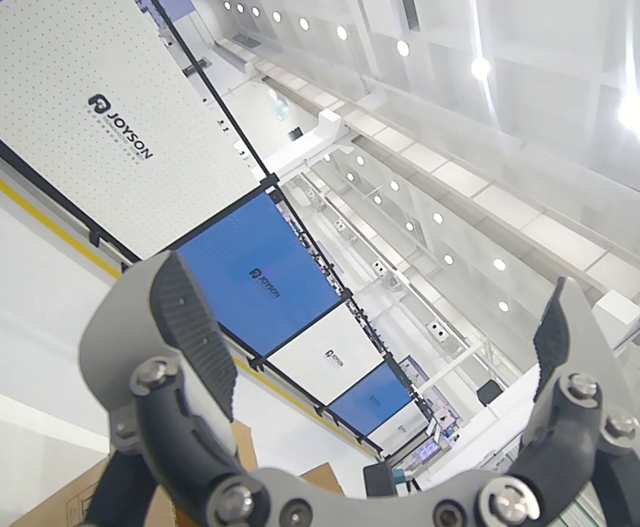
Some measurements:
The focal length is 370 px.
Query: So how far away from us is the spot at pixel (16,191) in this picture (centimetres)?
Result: Estimated at 202.5 cm.
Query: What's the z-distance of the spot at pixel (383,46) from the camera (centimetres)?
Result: Roughly 1133.0 cm from the viewpoint.
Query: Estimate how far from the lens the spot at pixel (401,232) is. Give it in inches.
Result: It's roughly 504.6 in from the lens.
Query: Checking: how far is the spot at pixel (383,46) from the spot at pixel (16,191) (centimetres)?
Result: Somewhere around 1195.7 cm.
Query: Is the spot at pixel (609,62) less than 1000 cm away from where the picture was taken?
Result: yes
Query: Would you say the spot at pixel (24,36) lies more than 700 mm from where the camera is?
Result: yes
